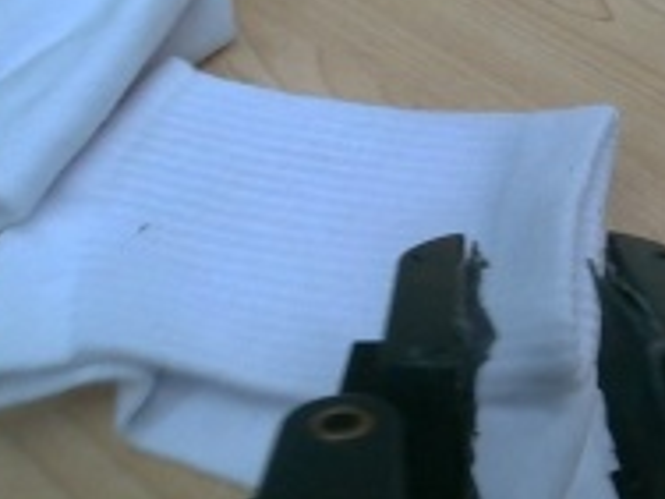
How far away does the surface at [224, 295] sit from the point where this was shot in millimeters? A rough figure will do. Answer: 161 mm
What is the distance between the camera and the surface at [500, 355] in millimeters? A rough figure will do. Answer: 112 mm
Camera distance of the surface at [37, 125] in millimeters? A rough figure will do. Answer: 165 mm
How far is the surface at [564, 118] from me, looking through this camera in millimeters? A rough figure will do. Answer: 158 mm
